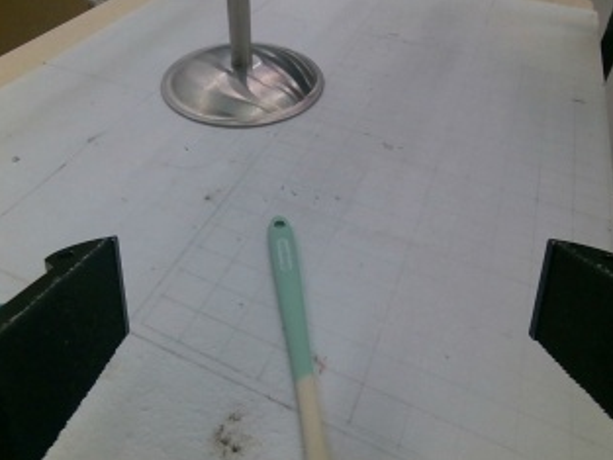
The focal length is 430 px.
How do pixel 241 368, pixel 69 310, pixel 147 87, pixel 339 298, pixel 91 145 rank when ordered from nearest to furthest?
pixel 69 310 < pixel 241 368 < pixel 339 298 < pixel 91 145 < pixel 147 87

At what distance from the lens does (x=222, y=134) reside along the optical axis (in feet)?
1.11

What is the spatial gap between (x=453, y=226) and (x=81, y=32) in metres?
0.45

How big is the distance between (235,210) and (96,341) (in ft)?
0.68

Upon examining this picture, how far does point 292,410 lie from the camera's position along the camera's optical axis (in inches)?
7.88

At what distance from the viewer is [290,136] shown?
34.0cm

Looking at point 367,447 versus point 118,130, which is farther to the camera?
point 118,130

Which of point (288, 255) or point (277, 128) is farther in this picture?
point (277, 128)

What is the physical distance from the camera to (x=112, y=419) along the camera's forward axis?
192 millimetres

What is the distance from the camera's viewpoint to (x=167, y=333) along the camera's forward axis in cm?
22.2

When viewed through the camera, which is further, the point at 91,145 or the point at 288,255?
the point at 91,145

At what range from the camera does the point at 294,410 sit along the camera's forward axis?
0.20 metres

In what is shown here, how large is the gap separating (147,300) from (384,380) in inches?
5.30

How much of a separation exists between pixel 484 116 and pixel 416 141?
7.7 cm

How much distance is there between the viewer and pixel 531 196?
12.05 inches

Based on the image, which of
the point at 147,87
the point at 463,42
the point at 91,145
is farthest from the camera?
the point at 463,42

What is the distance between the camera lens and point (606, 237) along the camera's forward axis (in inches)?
11.19

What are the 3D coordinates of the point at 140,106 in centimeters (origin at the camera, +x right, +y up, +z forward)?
(-14.4, 10.6, 35.9)

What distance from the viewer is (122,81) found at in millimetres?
384

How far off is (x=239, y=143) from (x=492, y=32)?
0.34m

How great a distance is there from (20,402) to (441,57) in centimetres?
46.3

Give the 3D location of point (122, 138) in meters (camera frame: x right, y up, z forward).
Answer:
(-0.146, 0.073, 0.330)

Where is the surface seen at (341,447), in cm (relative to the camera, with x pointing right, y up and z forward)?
(1.6, -9.7, 19.1)
